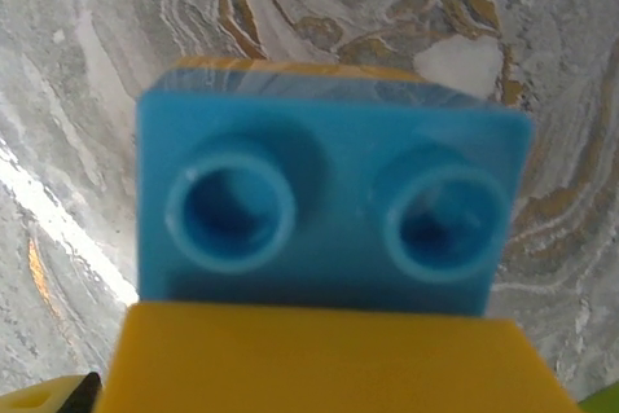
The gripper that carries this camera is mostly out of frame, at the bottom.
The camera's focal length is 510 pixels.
Tell me the sideways offset of the blue toy block at [339, 281] relative to the end effector. (in centimetres) Return JSON. Positive means left. -> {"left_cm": -1.3}
In the tool frame, what's the up-or-down component of the offset to the blue toy block at [339, 281] from the tool axis? (in centimetres) Return JSON. Positive means up. -> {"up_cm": 3.2}
